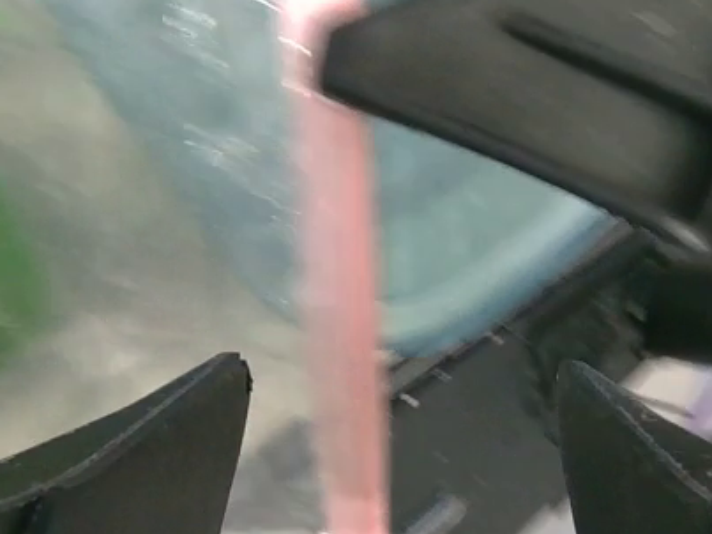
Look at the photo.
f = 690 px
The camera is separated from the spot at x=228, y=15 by 0.259 m.
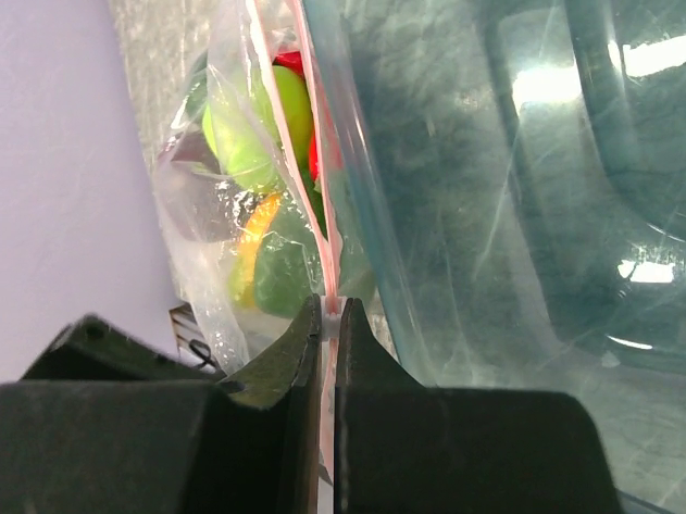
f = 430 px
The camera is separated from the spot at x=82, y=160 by 0.662 m.
